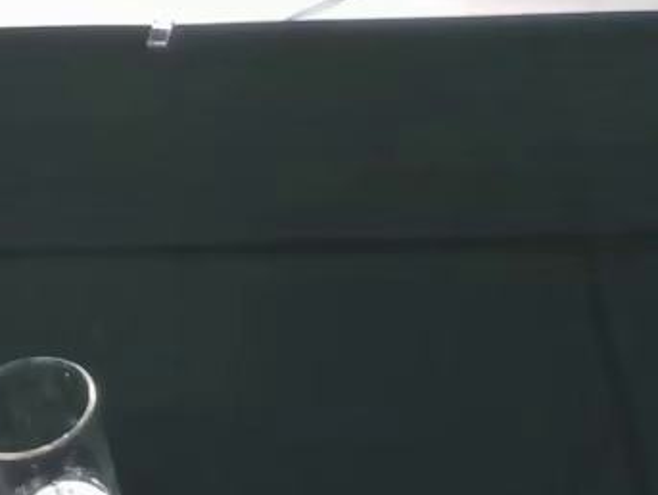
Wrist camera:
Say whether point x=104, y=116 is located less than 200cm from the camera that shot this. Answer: yes
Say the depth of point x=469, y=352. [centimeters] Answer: 73.4cm
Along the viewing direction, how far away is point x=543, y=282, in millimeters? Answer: 783mm
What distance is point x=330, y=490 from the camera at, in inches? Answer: 25.8in
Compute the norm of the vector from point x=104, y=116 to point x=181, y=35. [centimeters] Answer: 14.2cm
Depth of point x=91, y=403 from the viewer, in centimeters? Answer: 58.4cm
